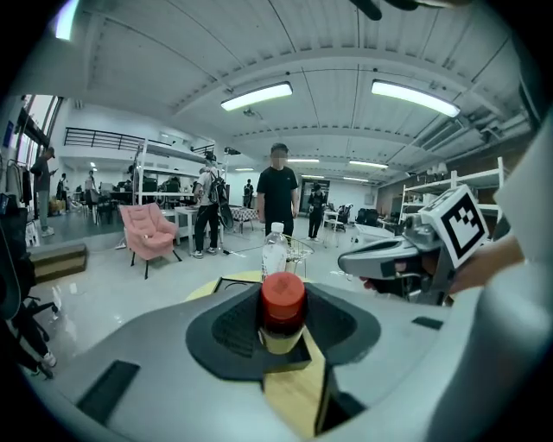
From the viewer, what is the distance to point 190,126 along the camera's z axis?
246.3cm

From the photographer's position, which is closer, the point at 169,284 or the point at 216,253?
the point at 169,284

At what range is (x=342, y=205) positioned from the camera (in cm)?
527.0

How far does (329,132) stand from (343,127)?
0.347 metres

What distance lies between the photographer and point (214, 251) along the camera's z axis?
2161 mm

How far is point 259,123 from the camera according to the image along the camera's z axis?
279.2cm

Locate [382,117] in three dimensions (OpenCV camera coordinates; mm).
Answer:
(2000, -1983, 1713)

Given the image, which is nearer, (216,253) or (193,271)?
(193,271)

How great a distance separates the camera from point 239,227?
12.594ft

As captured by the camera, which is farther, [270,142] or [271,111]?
[270,142]

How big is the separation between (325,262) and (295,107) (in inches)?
123.60

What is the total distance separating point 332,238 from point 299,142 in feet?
10.538

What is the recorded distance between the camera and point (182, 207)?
220.1 centimetres

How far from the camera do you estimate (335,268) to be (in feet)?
7.406

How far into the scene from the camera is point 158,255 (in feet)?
4.459

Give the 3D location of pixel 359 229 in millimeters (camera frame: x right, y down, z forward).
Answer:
(1270, 134, 1840)

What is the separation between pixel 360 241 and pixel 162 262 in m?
2.954

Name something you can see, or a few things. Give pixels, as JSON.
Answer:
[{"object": "small bottle", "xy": [282, 312]}]
